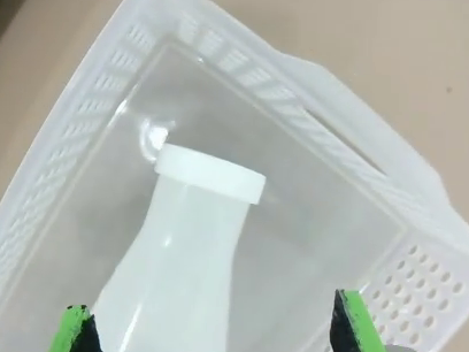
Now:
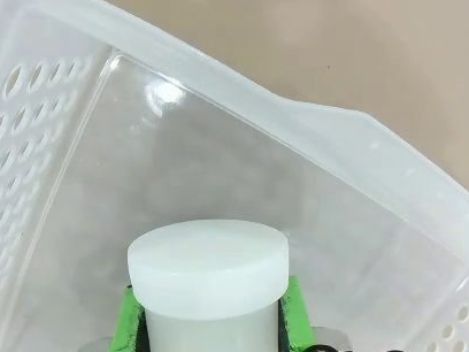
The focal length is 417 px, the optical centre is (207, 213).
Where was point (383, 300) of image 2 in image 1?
[337, 250]
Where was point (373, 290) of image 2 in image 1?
[329, 240]
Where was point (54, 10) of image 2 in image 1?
out of view
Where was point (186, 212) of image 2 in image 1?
hidden
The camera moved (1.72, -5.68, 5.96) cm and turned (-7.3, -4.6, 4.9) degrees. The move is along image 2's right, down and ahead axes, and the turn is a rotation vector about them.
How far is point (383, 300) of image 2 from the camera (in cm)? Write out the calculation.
Match in image 1: (337, 250)
Lens distortion: too large to triangulate
Depth ≈ 18.1 cm
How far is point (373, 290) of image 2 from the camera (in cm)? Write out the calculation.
Match in image 1: (329, 240)
Lens distortion: too large to triangulate
Depth ≈ 17.8 cm
